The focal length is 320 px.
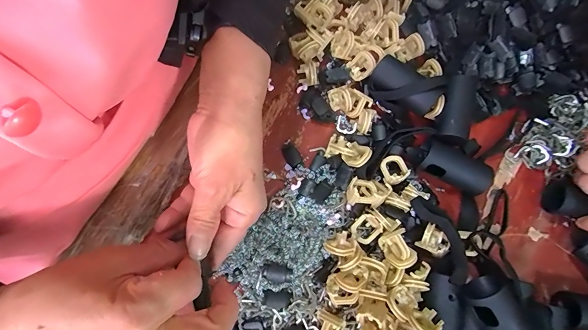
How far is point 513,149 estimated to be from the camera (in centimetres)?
31.3

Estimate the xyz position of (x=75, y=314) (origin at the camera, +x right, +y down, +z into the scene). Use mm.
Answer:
(-107, 73, 155)

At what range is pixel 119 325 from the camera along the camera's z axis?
0.503 ft

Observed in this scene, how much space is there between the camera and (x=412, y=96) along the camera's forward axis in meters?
0.276

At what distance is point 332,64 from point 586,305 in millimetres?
305

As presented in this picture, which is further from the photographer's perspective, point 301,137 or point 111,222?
point 301,137

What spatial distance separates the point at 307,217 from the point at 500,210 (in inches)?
7.31

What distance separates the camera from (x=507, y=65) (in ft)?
1.000

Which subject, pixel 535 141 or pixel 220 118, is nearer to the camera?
pixel 220 118

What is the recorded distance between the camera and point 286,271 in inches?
10.10

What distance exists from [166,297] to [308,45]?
0.240 m

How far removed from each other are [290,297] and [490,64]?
287 mm

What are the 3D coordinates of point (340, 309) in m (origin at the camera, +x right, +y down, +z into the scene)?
(0.039, 0.121, 0.265)

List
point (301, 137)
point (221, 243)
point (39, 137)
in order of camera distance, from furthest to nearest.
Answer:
point (301, 137) > point (221, 243) > point (39, 137)

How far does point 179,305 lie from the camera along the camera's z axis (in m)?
0.175

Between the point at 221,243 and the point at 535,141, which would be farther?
the point at 535,141

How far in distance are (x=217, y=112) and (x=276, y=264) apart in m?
0.132

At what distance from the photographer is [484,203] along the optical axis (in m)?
0.301

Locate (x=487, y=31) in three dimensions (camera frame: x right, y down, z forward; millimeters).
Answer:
(186, -128, 304)

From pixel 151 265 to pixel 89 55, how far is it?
0.125 meters

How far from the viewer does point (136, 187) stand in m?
0.264

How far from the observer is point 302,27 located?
0.315m

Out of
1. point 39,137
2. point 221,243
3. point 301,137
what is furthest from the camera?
point 301,137
